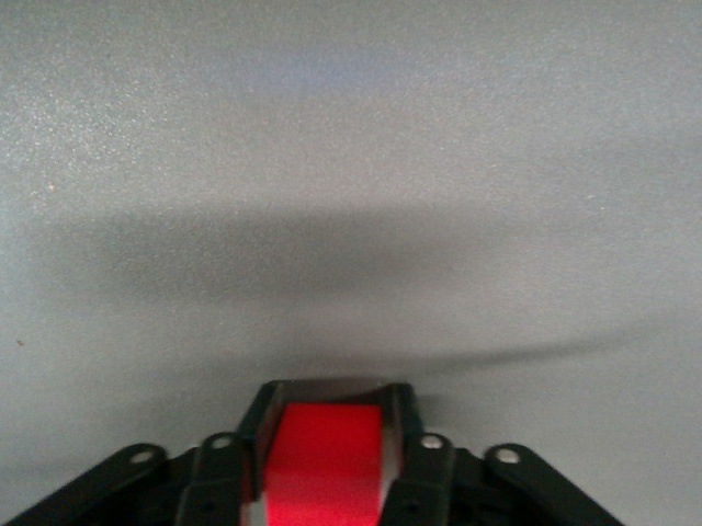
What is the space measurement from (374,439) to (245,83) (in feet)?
0.39

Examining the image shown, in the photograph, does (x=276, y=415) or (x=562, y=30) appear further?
(x=276, y=415)

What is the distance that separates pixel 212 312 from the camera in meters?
0.15

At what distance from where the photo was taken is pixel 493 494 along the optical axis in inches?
3.99

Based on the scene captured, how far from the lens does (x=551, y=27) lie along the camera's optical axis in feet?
0.40

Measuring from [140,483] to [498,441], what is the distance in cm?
11.9

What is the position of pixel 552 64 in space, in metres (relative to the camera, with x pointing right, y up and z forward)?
(0.059, 0.059, 0.124)

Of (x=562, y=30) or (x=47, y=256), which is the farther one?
(x=47, y=256)

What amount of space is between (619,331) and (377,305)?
8.3cm

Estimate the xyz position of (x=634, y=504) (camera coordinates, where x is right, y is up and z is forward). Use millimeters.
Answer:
(107, -91, 160)

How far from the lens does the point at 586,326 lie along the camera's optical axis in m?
0.14

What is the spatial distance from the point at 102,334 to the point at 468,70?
0.15m

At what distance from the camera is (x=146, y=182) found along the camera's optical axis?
0.14 metres

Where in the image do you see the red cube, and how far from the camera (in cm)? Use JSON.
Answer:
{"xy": [327, 459], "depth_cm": 12.7}

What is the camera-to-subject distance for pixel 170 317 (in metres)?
0.15

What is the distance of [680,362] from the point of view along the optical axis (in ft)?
0.48

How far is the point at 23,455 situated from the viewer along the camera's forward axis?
16.3cm
